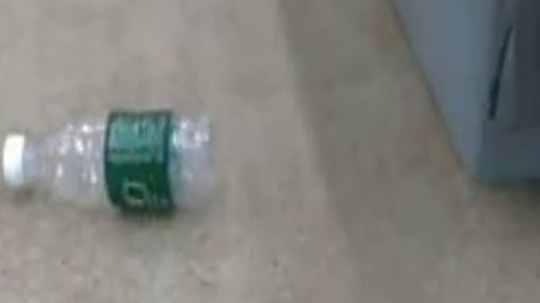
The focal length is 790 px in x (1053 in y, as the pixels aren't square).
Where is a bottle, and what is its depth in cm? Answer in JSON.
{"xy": [140, 160], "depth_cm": 62.2}
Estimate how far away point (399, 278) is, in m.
0.592
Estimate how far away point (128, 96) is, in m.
0.766
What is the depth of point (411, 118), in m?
0.718
